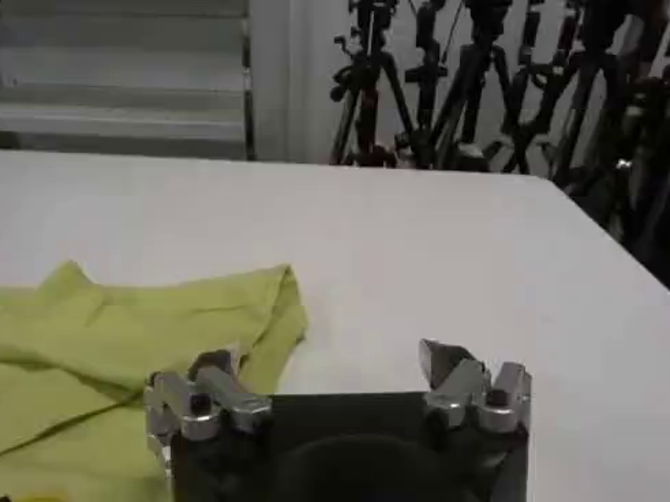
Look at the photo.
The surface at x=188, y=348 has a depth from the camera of 28.2 cm.
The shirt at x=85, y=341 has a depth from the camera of 28.3 cm.
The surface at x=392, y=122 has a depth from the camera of 146.3 cm.
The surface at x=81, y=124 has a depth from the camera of 105.0 cm.
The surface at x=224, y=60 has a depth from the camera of 132.3 cm.
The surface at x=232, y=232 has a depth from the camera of 43.1 cm.
